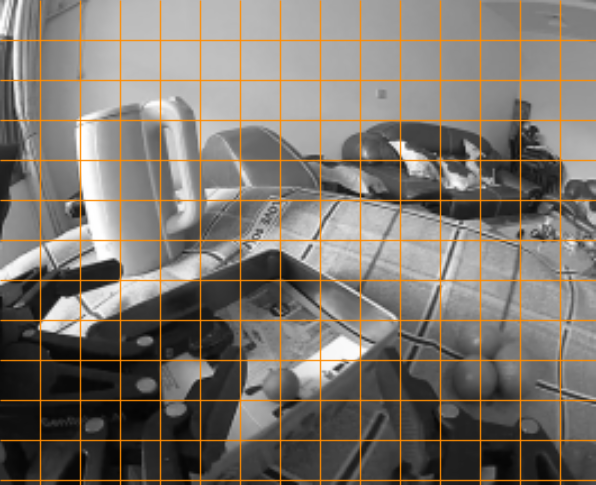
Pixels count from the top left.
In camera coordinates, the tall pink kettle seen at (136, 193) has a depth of 311 millimetres.
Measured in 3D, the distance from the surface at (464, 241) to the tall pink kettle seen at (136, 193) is 385 millimetres.
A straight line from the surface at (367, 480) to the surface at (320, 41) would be 2609 millimetres long.
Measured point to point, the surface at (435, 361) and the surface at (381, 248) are 144 millimetres apart.
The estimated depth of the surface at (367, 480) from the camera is 125 millimetres.
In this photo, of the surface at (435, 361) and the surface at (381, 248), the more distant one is the surface at (381, 248).
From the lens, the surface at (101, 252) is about 326 millimetres away.
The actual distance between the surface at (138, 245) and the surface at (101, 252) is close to 63 millimetres.
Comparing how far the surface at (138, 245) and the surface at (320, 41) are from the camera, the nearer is the surface at (138, 245).
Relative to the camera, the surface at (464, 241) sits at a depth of 287 millimetres.
